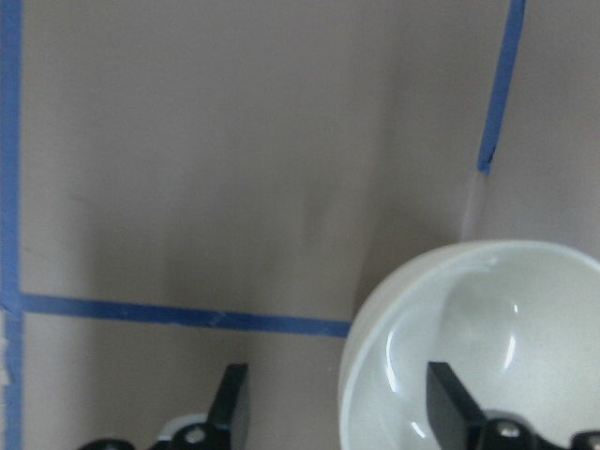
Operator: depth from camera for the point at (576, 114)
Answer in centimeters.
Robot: 24.7 cm
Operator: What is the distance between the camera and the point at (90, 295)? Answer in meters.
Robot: 0.227 m
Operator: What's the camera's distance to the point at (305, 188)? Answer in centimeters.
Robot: 23.3 cm
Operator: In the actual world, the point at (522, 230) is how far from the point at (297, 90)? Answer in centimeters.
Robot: 15.4 cm
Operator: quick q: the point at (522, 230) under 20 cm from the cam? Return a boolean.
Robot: False
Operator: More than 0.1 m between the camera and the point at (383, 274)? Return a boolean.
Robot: True
